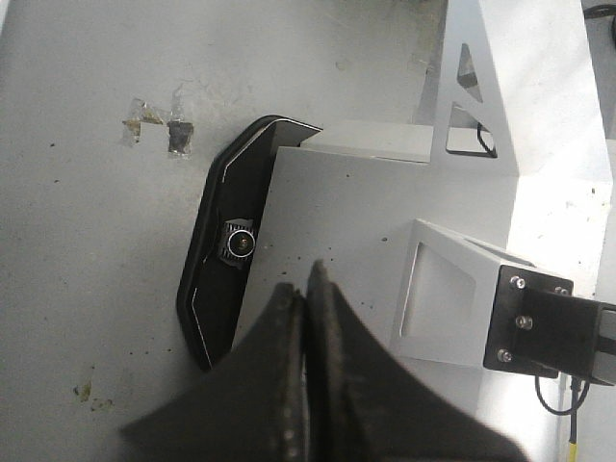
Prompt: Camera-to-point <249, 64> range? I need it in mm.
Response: Maybe 1030 mm.

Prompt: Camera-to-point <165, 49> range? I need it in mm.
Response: Maybe 962 mm.

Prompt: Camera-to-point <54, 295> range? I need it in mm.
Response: Maybe 890 mm.

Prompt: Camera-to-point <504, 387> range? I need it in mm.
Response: Maybe 448 mm.

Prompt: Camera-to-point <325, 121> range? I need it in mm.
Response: Maybe 1097 mm.

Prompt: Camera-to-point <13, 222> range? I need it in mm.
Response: Maybe 864 mm.

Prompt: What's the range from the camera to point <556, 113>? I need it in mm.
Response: It's roughly 427 mm from the lens.

